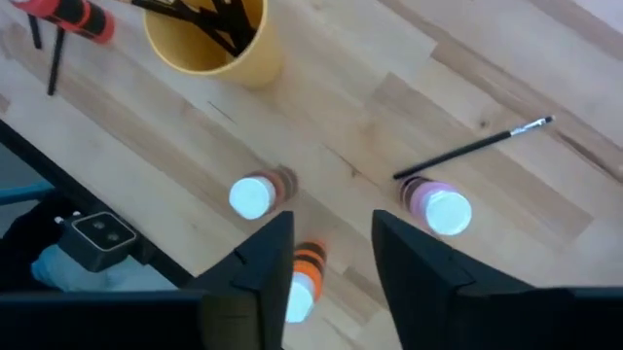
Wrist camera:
The distance separating the pink paint bottle located at x=431, y=199 from the fingertips is 10.4 cm.
